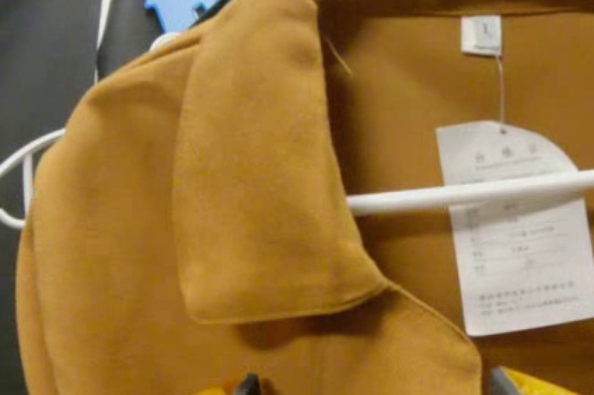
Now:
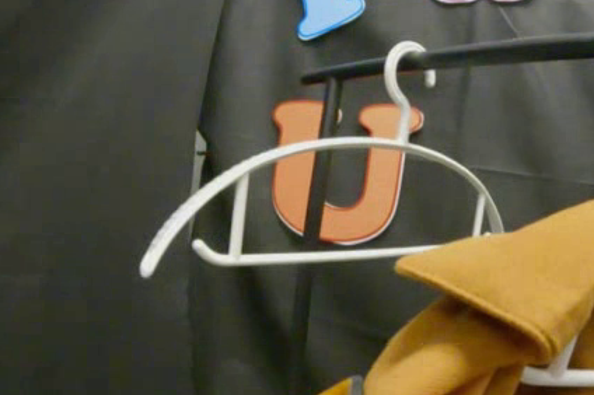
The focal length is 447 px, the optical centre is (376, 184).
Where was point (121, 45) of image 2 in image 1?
[13, 111]
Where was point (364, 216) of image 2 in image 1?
hidden
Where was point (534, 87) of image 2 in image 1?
hidden
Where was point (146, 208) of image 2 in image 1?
hidden
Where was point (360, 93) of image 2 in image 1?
hidden
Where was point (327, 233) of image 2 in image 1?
hidden
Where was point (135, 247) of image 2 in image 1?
hidden
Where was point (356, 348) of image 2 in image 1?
hidden
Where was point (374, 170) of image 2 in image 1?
hidden
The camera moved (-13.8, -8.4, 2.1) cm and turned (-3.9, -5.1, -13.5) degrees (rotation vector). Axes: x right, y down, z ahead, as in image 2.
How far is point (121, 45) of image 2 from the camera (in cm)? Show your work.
Match in image 1: (13, 111)
Lens distortion: too large to triangulate
Estimated depth ≈ 70.8 cm
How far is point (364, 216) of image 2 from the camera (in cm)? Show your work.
Match in image 1: hidden, so can't triangulate
Estimated depth ≈ 80.5 cm
